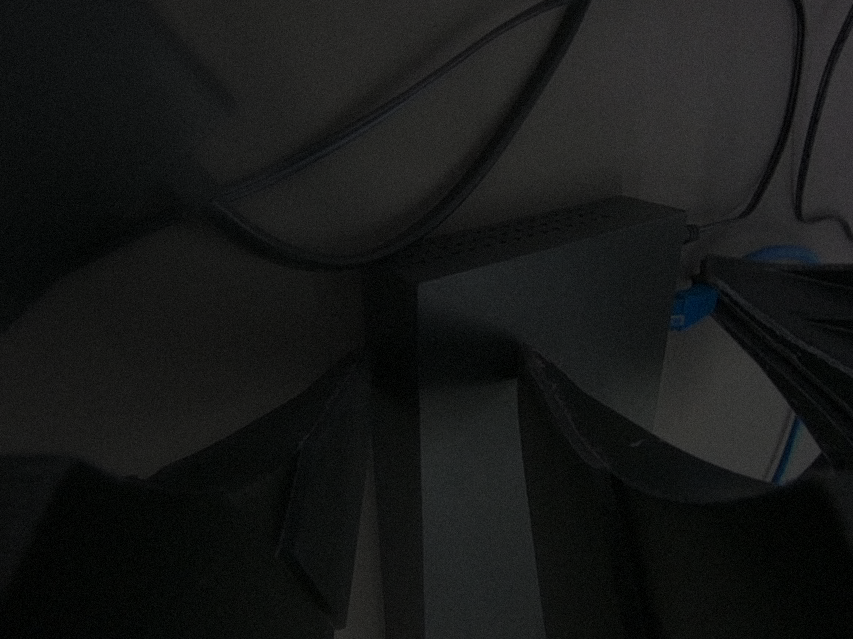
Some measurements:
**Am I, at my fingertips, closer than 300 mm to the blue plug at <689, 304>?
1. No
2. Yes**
2

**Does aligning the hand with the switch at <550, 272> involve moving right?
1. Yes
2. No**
1

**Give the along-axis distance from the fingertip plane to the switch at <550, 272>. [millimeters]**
14 mm

